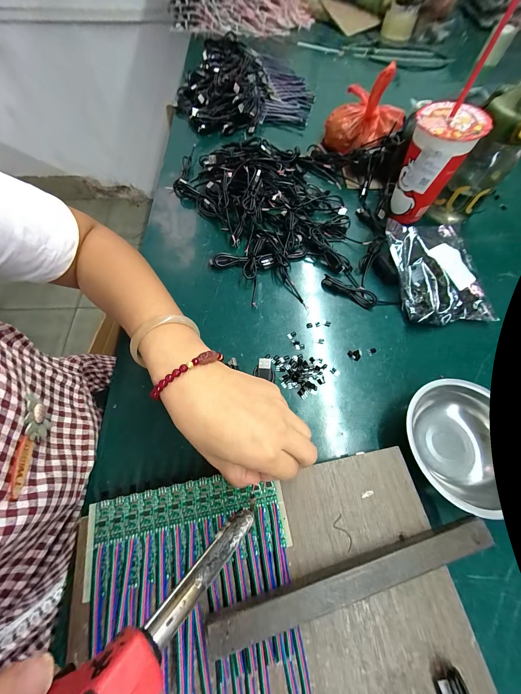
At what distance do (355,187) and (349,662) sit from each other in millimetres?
630

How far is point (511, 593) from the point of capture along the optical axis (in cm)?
23.1

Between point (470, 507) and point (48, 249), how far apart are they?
1.453 feet

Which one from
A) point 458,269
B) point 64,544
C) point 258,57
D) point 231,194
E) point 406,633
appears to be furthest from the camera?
point 258,57

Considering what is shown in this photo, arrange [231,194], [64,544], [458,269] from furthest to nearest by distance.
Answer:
[231,194]
[458,269]
[64,544]

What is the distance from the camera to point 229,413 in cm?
17.9

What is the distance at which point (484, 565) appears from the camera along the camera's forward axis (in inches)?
9.38

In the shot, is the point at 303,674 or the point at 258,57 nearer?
the point at 303,674

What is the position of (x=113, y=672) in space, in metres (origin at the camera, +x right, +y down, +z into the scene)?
(-0.065, 0.143, 0.110)

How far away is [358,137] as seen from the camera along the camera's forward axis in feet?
1.626

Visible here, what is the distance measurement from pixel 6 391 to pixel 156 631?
0.171 meters

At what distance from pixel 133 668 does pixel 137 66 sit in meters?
1.466

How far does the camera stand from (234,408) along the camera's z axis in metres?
0.183

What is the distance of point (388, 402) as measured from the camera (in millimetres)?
306

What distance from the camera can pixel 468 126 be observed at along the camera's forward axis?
33.1cm

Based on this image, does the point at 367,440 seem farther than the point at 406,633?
Yes

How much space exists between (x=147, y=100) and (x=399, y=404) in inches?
54.96

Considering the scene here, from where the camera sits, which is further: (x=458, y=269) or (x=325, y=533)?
(x=458, y=269)

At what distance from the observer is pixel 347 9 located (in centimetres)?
84.2

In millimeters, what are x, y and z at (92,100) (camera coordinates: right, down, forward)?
(-691, -1017, 1032)

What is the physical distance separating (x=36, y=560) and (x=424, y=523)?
0.330 meters

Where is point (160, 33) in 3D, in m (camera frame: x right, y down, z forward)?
(-0.311, -0.974, 0.776)

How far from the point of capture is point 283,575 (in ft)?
0.665
